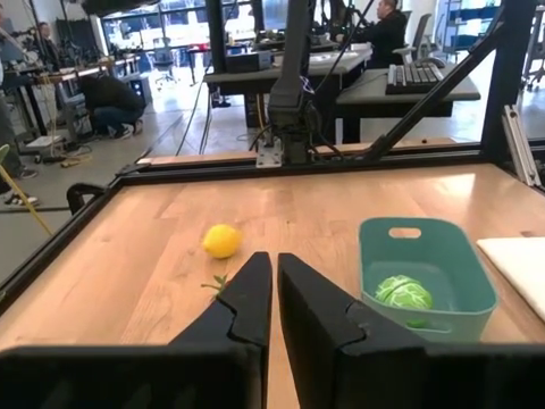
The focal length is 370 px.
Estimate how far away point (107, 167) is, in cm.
337.3
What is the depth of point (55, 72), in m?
3.67
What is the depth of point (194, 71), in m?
4.63
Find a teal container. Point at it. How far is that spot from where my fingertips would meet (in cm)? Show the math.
Where the fingertips would meet: pixel (276, 272), depth ≈ 11.0 cm
Teal container: pixel (429, 256), depth ≈ 40.8 cm
Ahead = object depth - fingertip depth = 40.8 - 11.0 = 29.8 cm
Right of the fingertips ≈ 19.8 cm
Down from the fingertips ≈ 3.4 cm
Total distance = √(ahead² + right² + down²) = √(29.8² + 19.8² + 3.4²) = 35.9 cm
